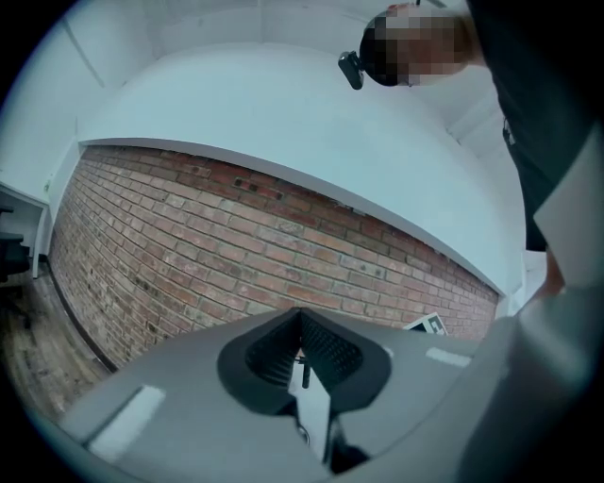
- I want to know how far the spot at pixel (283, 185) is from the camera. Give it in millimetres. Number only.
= 589
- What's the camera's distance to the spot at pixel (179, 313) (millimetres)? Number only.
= 435
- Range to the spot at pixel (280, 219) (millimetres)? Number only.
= 564
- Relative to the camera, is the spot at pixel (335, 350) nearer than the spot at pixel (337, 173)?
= Yes.
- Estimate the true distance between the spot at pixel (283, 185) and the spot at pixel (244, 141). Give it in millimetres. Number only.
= 235
